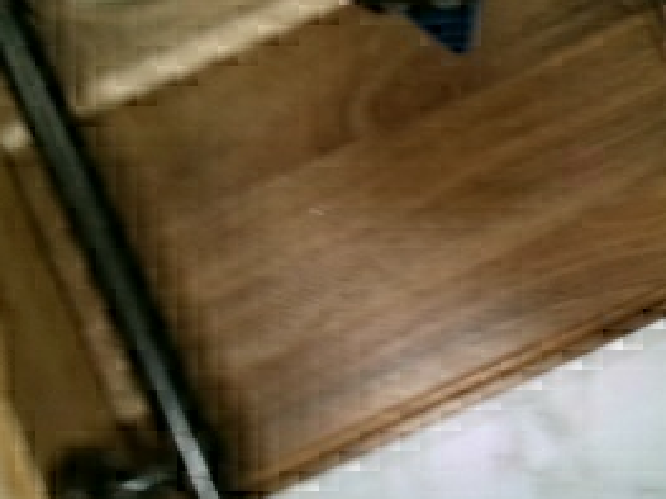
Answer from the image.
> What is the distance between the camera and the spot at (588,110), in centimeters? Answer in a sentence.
The spot at (588,110) has a depth from the camera of 39.4 centimeters.
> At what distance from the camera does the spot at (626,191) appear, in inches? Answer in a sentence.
The distance between the lens and the spot at (626,191) is 15.3 inches.
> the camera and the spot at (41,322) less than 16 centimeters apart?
no
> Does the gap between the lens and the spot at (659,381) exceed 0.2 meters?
yes
